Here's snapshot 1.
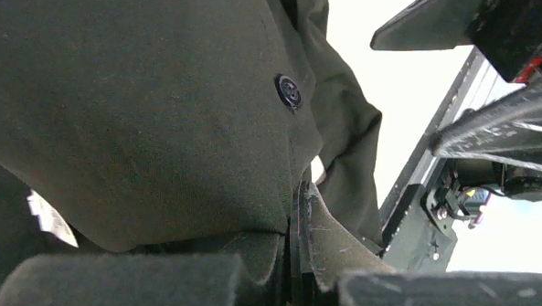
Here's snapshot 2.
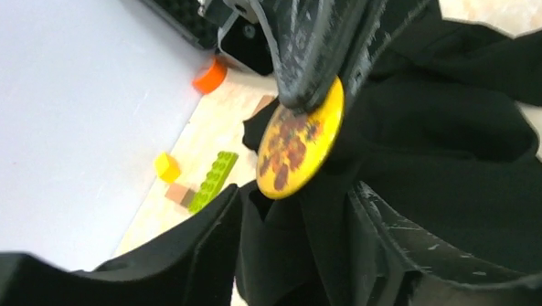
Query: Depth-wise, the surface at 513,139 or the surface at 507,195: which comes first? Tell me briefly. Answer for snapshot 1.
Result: The surface at 513,139 sits closer.
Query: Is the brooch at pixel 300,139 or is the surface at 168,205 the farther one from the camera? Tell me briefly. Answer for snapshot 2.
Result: I'd go with the surface at 168,205.
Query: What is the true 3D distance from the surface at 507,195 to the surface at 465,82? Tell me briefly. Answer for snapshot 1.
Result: About 20 centimeters.
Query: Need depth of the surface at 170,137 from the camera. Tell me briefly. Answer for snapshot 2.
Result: The surface at 170,137 sits about 69 centimeters away.
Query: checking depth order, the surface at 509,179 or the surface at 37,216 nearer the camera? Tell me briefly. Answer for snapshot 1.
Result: That's the surface at 37,216.
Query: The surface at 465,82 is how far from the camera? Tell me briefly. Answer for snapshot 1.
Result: Its depth is about 59 centimeters.
